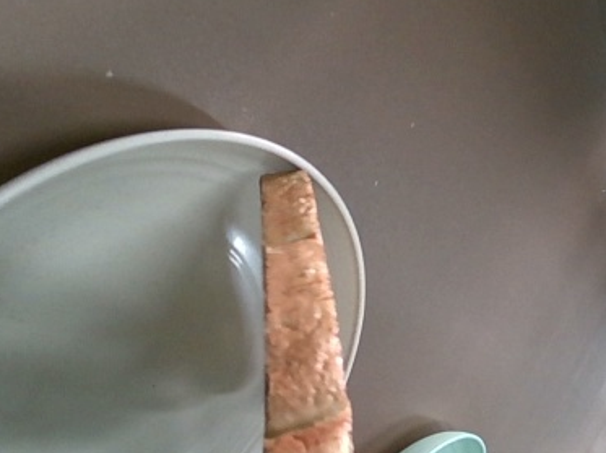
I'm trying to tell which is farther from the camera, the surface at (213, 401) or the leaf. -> I can't spot any leaf.
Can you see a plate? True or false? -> true
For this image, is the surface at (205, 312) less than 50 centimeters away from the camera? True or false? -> true
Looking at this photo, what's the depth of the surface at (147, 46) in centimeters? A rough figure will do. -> roughly 19 centimeters
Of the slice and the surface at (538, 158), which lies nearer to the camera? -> the slice
